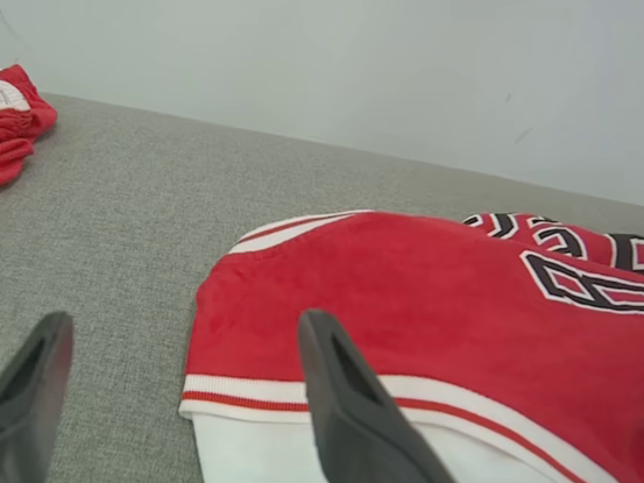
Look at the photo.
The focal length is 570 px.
1. Would you say the spot at x=584, y=204 is behind the spot at x=225, y=300, depth-wise, from the camera's view?
yep
2. Along the viewing direction, how far away is the jersey at x=460, y=326? Use cm. Roughly is fine.
22
3. Tell me the distance between the camera and the spot at x=124, y=288. Use cm. Roughly is fine.
23
4. Roughly how far is the spot at x=124, y=288 from the jersey at x=460, y=326 in the actual scene? Use cm. Roughly is fine.
13
5. When you look at this photo, can you tell me which of the two, the spot at x=273, y=442 or the spot at x=13, y=136, is positioned farther away from the camera that took it?
spot at x=13, y=136
6. Depth check: which is nearer the camera, the spot at x=577, y=57 or the spot at x=89, y=18?
spot at x=89, y=18
